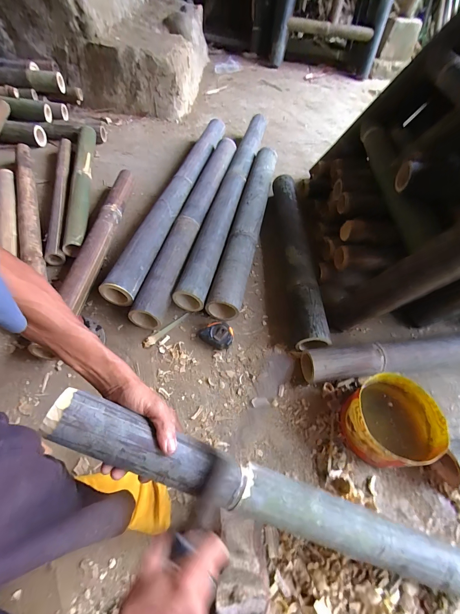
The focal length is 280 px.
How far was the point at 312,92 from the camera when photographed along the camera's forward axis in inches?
50.67

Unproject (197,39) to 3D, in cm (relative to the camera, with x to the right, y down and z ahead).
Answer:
(-14.1, -116.5, 121.0)

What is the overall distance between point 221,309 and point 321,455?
0.360 m

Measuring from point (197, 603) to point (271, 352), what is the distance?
17.12 inches

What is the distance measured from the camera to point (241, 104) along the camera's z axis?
1.274m

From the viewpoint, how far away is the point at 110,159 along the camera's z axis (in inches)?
42.19

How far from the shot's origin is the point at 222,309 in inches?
25.62

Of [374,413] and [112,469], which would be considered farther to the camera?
[374,413]

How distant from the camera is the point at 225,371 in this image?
2.024ft

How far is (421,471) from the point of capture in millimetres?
519

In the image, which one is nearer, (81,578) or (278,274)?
(81,578)

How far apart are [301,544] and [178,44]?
1696 mm

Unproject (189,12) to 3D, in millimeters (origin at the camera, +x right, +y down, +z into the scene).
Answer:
(-162, -1165, 1098)

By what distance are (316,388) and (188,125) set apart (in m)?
1.263

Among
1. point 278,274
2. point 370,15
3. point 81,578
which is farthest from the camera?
point 370,15

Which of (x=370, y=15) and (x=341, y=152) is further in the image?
(x=370, y=15)

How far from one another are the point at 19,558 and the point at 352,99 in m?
1.721

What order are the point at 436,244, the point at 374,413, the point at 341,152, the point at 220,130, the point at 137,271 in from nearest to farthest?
the point at 436,244
the point at 374,413
the point at 137,271
the point at 341,152
the point at 220,130

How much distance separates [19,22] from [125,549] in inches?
82.52

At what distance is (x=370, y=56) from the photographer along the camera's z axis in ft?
4.348

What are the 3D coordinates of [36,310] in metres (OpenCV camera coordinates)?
(-0.222, 0.004, 0.318)

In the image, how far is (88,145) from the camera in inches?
43.70

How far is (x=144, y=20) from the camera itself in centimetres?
123.9
